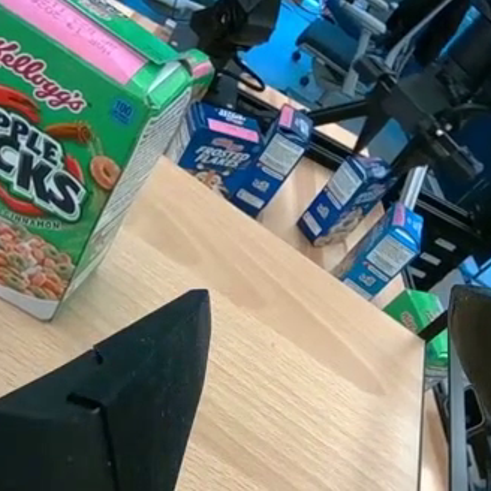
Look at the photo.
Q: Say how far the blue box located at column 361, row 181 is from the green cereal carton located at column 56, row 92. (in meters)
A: 0.479
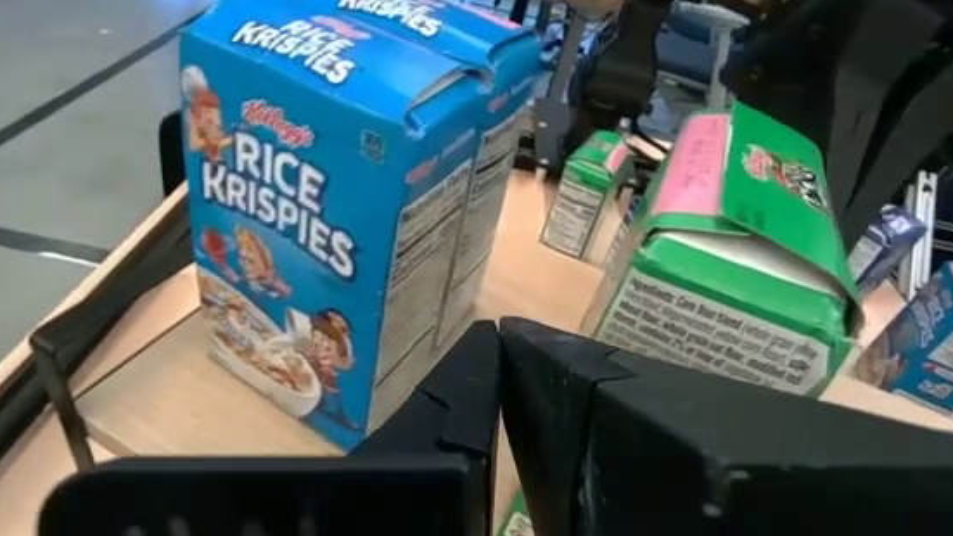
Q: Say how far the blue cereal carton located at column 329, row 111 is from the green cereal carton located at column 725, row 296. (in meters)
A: 0.086
